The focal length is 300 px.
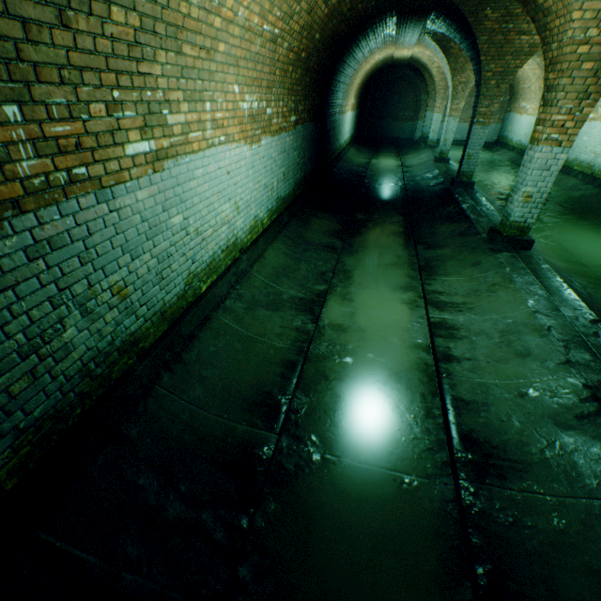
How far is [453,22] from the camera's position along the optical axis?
7949mm

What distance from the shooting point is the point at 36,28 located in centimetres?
164

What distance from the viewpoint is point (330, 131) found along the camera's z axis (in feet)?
37.3

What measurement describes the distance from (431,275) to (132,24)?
5.33 meters

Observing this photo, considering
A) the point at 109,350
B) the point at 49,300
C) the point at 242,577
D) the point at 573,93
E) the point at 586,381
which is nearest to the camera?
the point at 49,300

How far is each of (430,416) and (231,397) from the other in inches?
86.2

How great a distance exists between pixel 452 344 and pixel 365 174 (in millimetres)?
11340

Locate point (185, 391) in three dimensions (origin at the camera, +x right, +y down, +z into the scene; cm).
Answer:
(-119, 94, 312)

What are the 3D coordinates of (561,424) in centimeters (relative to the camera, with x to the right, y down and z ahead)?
(251, 120, 289)

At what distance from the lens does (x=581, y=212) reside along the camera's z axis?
9188 millimetres

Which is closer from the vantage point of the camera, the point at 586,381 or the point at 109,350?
the point at 109,350

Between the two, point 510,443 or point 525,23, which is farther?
point 525,23

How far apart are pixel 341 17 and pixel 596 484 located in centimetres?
853

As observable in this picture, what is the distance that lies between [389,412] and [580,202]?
1154 centimetres

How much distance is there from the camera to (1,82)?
5.13ft

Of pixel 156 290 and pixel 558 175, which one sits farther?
pixel 558 175

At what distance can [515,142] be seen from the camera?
17828mm

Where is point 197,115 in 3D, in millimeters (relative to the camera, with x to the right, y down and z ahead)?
(-1113, -2008, 3254)

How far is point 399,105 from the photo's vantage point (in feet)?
70.5

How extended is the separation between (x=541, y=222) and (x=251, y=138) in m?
8.82

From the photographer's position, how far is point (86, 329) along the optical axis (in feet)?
7.74

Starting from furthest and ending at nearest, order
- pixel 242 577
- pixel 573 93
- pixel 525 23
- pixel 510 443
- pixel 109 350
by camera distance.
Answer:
pixel 525 23
pixel 573 93
pixel 510 443
pixel 109 350
pixel 242 577

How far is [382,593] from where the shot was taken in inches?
83.1
